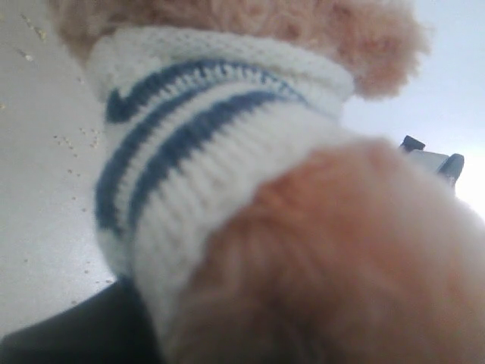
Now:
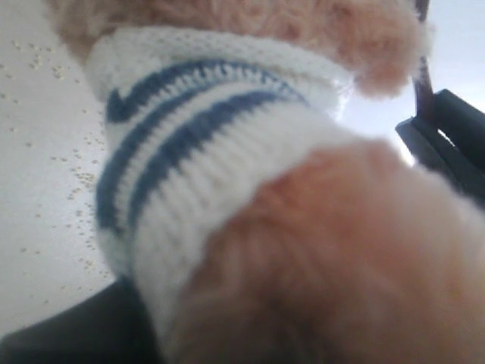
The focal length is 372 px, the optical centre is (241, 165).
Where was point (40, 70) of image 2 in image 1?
[97, 149]
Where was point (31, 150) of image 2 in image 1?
[85, 215]
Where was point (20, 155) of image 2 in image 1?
[78, 219]
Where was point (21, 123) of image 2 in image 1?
[80, 193]
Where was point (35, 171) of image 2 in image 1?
[87, 233]
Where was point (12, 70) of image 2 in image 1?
[78, 150]
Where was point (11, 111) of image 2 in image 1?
[74, 183]
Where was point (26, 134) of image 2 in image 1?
[83, 201]
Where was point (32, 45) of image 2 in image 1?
[94, 130]
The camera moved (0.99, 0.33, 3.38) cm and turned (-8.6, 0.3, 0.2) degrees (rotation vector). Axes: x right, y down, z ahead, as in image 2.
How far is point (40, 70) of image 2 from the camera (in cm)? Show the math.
In image 1: (97, 149)
Lens distortion: small
Corrected for the turn = (97, 149) rotated by (8.6, -0.3, -0.2) degrees = (92, 93)
Shift in x = 92 - 40 = 52 px
Pixels from centre = 92 - 241 = -149 px
Depth = (focal length * move right - pixels from centre * move ahead) / shift = (372 * 0.99 - (-149) * 3.38) / 52 = (368.28 - (-503.62)) / 52 = 871.9 / 52 = 16.8 cm
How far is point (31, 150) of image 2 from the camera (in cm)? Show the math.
In image 1: (85, 215)
Lens distortion: small
Corrected for the turn = (85, 215) rotated by (8.6, -0.3, -0.2) degrees = (84, 159)
Shift in x = 84 - 31 = 53 px
Pixels from centre = 84 - 241 = -157 px
Depth = (focal length * move right - pixels from centre * move ahead) / shift = (372 * 0.99 - (-157) * 3.38) / 53 = (368.28 - (-530.66)) / 53 = 898.94 / 53 = 17.0 cm
